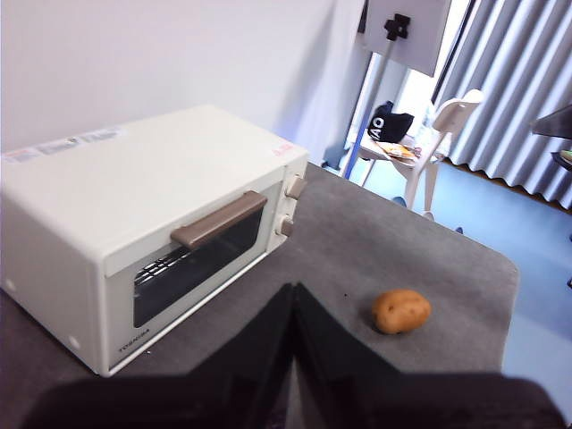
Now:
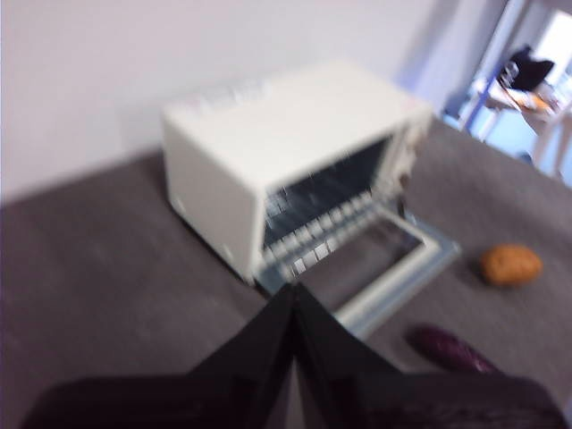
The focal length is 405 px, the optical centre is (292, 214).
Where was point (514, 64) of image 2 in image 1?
[380, 119]
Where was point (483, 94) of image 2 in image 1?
[358, 147]
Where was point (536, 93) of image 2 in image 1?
[401, 144]
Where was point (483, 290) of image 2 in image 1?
[379, 340]
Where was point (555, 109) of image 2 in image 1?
[418, 157]
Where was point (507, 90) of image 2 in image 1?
[377, 143]
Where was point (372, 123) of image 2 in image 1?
[245, 171]
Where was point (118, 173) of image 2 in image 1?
out of view
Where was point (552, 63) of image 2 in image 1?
[412, 117]
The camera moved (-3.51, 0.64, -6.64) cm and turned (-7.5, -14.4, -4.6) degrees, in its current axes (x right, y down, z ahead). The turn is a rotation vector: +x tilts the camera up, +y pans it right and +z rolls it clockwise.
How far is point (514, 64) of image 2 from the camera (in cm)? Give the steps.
In image 1: (380, 119)
Lens distortion: small
With the camera's turn undone = (380, 119) rotated by (7.5, 14.4, 4.6) degrees = (513, 61)
Shift in y = 61 - 64 = -3 px, too small to triangulate
Depth: about 186.9 cm
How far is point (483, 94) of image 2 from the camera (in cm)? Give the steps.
In image 1: (358, 147)
Lens distortion: small
With the camera's turn undone = (358, 147) rotated by (7.5, 14.4, 4.6) degrees = (482, 94)
Shift in x = 482 - 483 = -1 px, too small to triangulate
Depth: about 130.3 cm
